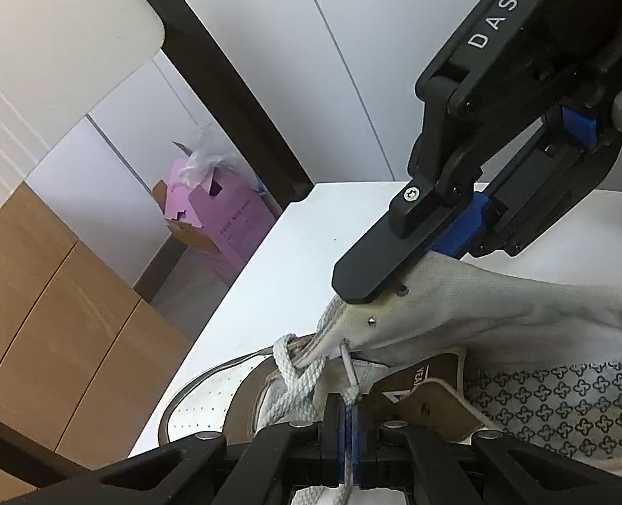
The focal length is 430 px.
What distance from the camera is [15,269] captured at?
47.1cm

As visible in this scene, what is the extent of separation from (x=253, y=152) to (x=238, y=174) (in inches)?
16.36

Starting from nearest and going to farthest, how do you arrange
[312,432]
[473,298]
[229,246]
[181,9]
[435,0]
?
1. [312,432]
2. [473,298]
3. [181,9]
4. [435,0]
5. [229,246]

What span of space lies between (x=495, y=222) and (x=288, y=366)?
98mm

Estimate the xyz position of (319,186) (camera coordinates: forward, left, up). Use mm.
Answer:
(392, -7, 61)

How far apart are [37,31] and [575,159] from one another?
322 mm

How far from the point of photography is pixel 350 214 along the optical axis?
34.4 centimetres

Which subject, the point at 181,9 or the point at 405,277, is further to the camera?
the point at 181,9

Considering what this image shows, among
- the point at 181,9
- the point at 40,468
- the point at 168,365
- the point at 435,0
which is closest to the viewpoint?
the point at 40,468

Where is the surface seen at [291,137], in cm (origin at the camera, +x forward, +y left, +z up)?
(70.0, 3.4, 19.3)

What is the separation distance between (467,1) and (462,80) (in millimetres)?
383

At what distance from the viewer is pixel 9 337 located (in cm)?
46.2

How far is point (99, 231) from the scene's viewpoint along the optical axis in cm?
102.6

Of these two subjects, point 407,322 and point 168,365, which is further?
point 168,365

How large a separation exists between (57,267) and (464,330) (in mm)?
560

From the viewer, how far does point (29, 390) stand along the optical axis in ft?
1.579

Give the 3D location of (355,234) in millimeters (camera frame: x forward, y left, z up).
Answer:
(324, -33, 14)

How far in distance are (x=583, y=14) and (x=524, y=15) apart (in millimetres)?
28

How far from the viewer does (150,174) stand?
3.401ft

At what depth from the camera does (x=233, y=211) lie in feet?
2.608

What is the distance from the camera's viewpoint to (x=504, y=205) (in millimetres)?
155

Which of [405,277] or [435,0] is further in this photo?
[435,0]

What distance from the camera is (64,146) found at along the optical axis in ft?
3.012
